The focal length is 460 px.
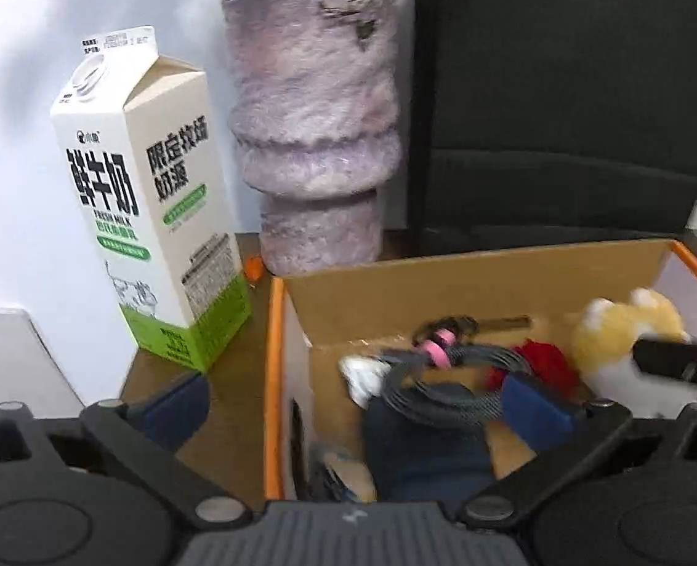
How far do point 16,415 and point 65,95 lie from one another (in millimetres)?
220

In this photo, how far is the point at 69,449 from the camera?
79 mm

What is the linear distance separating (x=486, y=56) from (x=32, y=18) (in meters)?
0.445

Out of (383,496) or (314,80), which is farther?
(314,80)

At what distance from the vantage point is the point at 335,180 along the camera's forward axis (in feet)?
1.039

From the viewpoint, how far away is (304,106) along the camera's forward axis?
28.3 cm

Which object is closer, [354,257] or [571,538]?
[571,538]

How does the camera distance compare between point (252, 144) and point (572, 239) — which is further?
point (572, 239)

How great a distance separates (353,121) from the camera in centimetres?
29.6

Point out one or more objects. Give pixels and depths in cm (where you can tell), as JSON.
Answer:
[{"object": "black paper bag", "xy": [572, 66], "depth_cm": 27.3}, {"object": "clear packet", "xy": [338, 472]}, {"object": "coiled grey cable", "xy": [443, 374]}, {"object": "brown worktop", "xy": [215, 423]}, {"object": "milk carton", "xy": [150, 214], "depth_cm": 23.8}, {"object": "yellow-and-white plush toy", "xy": [624, 343]}]

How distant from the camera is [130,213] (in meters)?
0.242

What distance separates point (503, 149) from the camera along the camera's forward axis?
31.5 cm

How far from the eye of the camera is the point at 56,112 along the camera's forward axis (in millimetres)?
218

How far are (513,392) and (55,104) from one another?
0.913 ft

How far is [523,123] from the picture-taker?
0.302 m

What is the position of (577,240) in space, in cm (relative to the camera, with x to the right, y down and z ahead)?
(19.3, -3.5, 35.4)

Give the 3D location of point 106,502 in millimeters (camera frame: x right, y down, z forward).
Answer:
(-36, 33, 56)

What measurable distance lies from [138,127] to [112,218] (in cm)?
6.8
